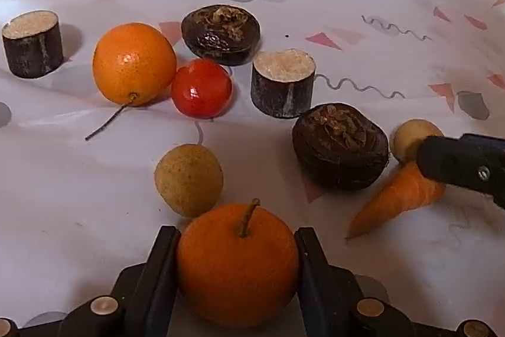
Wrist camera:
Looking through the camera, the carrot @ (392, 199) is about 14.0 centimetres away.
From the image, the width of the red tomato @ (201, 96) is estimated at 2.9 centimetres.
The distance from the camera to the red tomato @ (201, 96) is 16.5 centimetres.
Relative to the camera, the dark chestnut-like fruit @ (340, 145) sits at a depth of 14.7 centimetres.
